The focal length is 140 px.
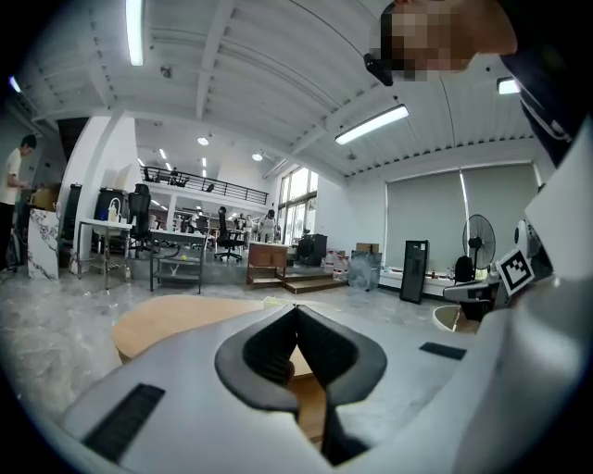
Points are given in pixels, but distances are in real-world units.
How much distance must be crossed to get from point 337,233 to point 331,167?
6.245ft

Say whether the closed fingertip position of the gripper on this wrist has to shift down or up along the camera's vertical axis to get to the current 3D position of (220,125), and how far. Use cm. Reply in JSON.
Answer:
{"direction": "up", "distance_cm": 203.3}

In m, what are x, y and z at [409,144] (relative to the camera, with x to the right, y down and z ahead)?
(2.259, -1.827, 2.012)

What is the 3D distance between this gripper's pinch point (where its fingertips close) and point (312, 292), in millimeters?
2459

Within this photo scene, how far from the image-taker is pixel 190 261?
168.2 centimetres

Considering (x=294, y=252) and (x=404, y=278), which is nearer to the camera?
(x=404, y=278)

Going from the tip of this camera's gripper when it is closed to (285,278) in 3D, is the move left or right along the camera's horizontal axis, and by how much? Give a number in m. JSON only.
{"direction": "left", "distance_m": 0.169}

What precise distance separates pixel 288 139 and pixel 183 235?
2.601 m

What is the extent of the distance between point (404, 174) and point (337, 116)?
2079mm

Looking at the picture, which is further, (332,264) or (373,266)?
(332,264)

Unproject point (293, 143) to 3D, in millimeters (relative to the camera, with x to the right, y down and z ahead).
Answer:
(-33, -2000, 2684)

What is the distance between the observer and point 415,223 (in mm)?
2519

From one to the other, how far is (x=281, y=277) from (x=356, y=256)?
165.1cm

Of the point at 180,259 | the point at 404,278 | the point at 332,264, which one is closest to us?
the point at 180,259

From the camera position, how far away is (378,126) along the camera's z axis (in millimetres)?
1511

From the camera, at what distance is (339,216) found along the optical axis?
406.8 centimetres

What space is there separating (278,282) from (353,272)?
1634 millimetres

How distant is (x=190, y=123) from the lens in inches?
65.84

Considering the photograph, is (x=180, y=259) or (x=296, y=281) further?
(x=296, y=281)

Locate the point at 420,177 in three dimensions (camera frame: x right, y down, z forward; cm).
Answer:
(286.5, -136.8, 242.5)

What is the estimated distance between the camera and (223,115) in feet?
6.140

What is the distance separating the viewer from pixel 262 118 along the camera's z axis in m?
2.021

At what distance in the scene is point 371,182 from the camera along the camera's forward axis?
329.1cm

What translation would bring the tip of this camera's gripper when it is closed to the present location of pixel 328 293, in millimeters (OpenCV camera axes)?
(592, 951, 2256)

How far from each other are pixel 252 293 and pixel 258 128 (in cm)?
297.1

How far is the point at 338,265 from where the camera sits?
303.2 centimetres

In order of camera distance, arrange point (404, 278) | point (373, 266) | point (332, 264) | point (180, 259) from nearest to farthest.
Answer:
1. point (180, 259)
2. point (404, 278)
3. point (373, 266)
4. point (332, 264)
